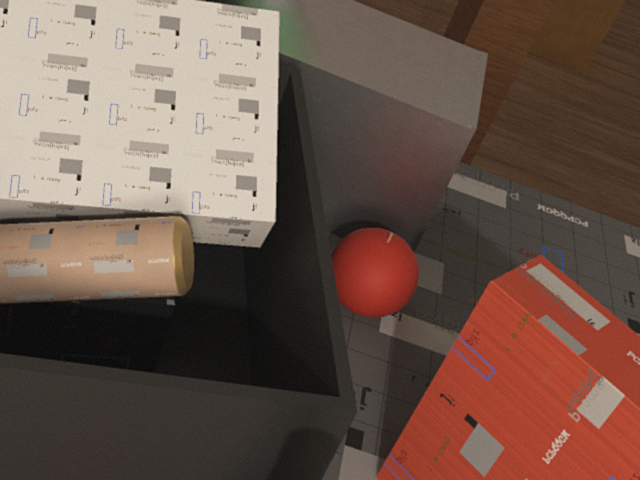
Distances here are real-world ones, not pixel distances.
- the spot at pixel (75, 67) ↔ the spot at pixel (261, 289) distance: 23.4 cm.
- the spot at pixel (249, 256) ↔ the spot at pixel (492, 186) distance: 38.2 cm.
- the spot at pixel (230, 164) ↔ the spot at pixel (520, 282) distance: 22.4 cm.
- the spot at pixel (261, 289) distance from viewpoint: 79.7 cm.
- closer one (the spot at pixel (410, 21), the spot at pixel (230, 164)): The spot at pixel (230, 164).
